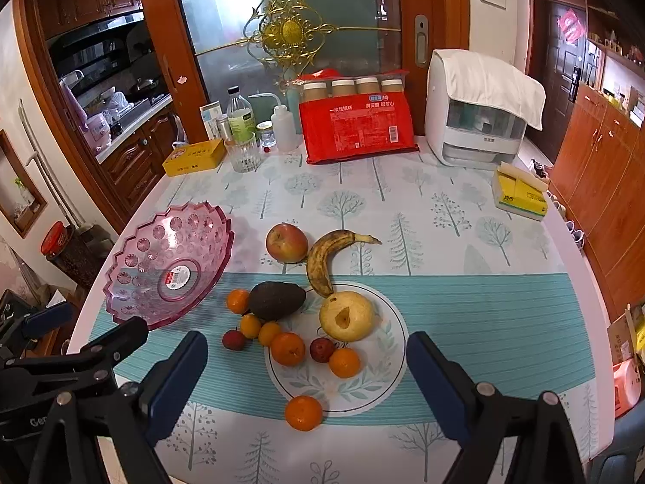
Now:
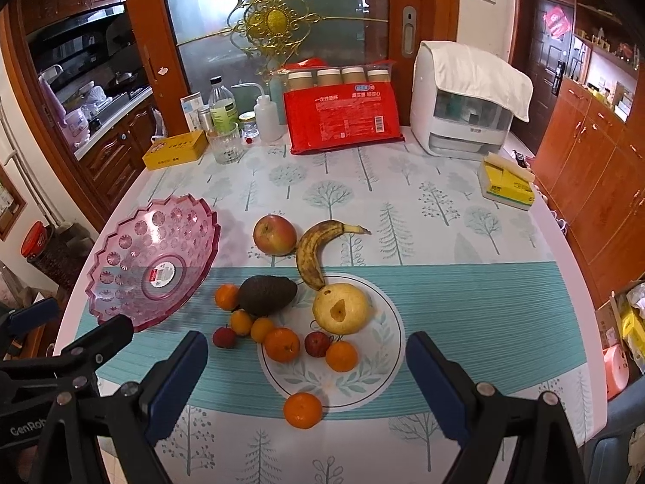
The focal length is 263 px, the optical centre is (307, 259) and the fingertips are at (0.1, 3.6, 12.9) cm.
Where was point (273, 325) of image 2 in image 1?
[280, 330]
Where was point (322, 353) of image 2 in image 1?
[325, 359]
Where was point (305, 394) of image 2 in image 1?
[307, 397]
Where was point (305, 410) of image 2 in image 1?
[306, 413]
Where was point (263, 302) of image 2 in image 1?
[271, 307]
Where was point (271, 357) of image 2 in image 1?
[277, 361]
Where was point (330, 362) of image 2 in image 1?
[333, 368]
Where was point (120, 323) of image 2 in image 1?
[137, 323]
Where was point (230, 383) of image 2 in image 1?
[237, 383]
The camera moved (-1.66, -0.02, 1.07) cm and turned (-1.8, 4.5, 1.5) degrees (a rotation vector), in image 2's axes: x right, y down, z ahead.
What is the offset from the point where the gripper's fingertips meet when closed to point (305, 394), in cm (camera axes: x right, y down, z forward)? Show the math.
Match in image 1: (307, 397)
Lens distortion: large, but it mostly cancels out here
Corrected for the turn = (307, 397) rotated by (1.8, -4.5, -1.5) degrees = (290, 387)
Shift in x = 290 − 305 = -15 px
Pixels from centre = 290 − 307 = -17 px
Depth = (focal length × move right − pixels from centre × move ahead) / shift = (263 × (-1.66) − (-17) × 1.07) / (-15) = (-436.58 − (-18.19)) / (-15) = -418.39 / (-15) = 27.9 cm
Right of the camera ≈ -0.2 cm
Down from the camera ≈ 15.7 cm
Offset = (right, down, depth) − fingertips = (-0.2, 15.7, 27.9) − (0.1, 3.6, 12.9) = (-0.3, 12.1, 15.0) cm
Would the fingertips close on that exact spot? no
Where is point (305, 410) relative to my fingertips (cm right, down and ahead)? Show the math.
Match in image 1: (306, 413)
Lens distortion: large, but it mostly cancels out here
Corrected for the turn = (306, 413) rotated by (1.8, -4.5, -1.5) degrees = (289, 403)
Shift in x = 289 − 305 = -16 px
Pixels from centre = 289 − 307 = -18 px
Depth = (focal length × move right − pixels from centre × move ahead) / shift = (263 × (-1.66) − (-18) × 1.07) / (-16) = (-436.58 − (-19.26)) / (-16) = -417.32 / (-16) = 26.1 cm
Right of the camera ≈ -0.2 cm
Down from the camera ≈ 16.9 cm
Offset = (right, down, depth) − fingertips = (-0.2, 16.9, 26.1) − (0.1, 3.6, 12.9) = (-0.3, 13.3, 13.2) cm
Would the fingertips close on that exact spot? no
